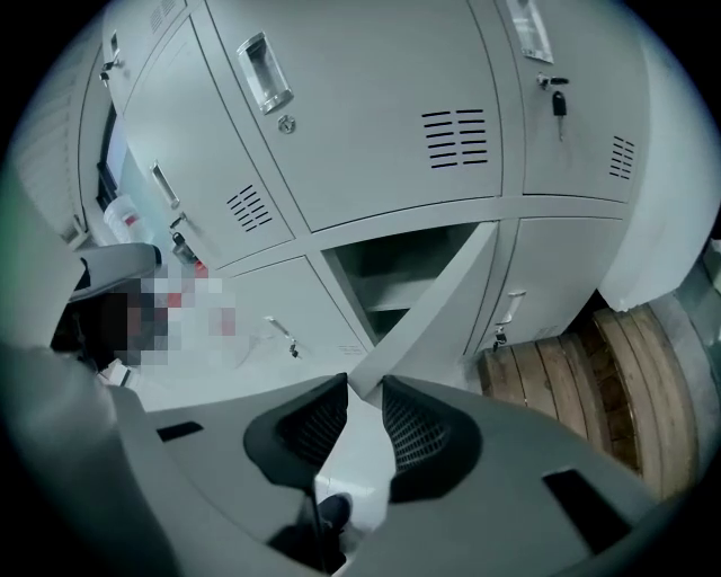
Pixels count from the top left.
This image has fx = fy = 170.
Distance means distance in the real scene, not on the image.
Between pixel [343, 193] and pixel [331, 317], the distance is 0.288m.
The distance from the camera to pixel [331, 317] is 0.412m.
Seen from the camera, pixel [480, 337] lies further off than pixel [408, 444] by about 0.329m.
Measured in 3D, the distance from pixel [392, 232] to pixel [408, 444] is 0.234m.
As the crow flies, pixel [217, 262] to pixel [480, 337] is 0.695m.
Relative to the camera, pixel [217, 348] sits at a depth of 0.833m.
